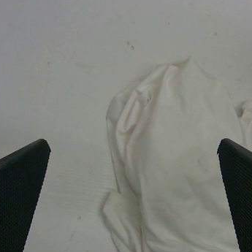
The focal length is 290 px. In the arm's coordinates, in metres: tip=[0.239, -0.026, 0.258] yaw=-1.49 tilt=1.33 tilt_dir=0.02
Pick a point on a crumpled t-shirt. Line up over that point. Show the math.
Crumpled t-shirt: at (177, 140)
Spot straight below the gripper: (87, 219)
Gap right in the image: about 0.102 m
Gap up in the image: about 0.092 m
Image right, in the arm's axes = (cos(yaw), sin(yaw)) = (cos(-1.49), sin(-1.49)) = (0.081, -0.997)
Image up, in the arm's axes = (-sin(yaw), cos(yaw)) = (0.997, 0.081)
Move = gap right * image right + gap up * image up = 0.102 * (0.081, -0.997) + 0.092 * (0.997, 0.081) = (0.100, -0.094) m
Target = tip + move = (0.239, -0.026) + (0.100, -0.094) = (0.339, -0.120) m
Distance to move = sqrt(0.100^2 + (-0.094)^2) = 0.137 m
Lined up to begin with (within 0.02 m)? 0.137 >= 0.02, so no
